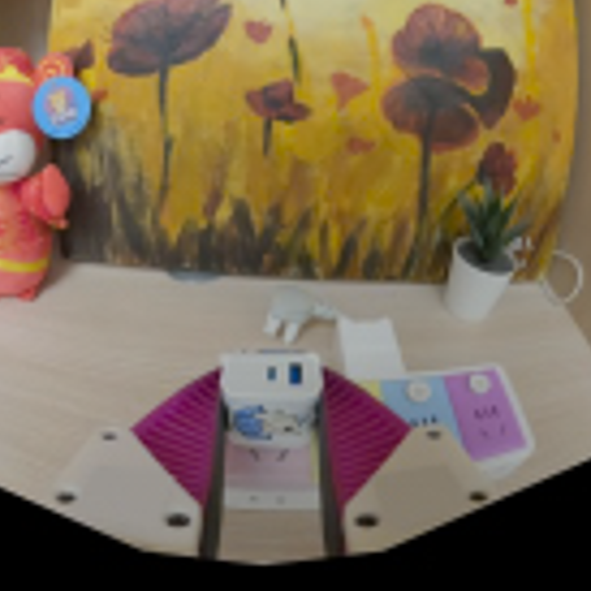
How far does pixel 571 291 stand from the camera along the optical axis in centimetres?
31.2

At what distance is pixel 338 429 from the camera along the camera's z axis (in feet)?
0.382

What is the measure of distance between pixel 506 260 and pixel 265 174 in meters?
0.217

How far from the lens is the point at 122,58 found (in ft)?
0.765

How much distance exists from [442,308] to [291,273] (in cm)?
13.9

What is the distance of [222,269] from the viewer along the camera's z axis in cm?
32.7

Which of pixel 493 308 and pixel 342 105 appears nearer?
pixel 342 105

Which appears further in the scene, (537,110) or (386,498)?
(537,110)

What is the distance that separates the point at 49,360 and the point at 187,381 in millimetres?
112

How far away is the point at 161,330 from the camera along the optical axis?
11.11 inches

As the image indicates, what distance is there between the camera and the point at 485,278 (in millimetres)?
272

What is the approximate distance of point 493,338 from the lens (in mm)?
293

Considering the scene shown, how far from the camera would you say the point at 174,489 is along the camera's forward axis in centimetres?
8.1

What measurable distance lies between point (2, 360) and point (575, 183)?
544 millimetres

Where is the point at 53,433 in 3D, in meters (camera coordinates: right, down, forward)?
(-0.152, 0.100, 0.198)

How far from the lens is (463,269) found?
28.1cm

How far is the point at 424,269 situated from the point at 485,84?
0.566ft

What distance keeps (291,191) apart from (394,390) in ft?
0.562

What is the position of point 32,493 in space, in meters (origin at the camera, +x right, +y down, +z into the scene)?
(-0.151, 0.133, 0.160)

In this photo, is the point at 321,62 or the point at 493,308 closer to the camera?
the point at 321,62

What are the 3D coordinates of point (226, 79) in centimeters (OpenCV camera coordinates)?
(-5.1, -16.0, 24.7)
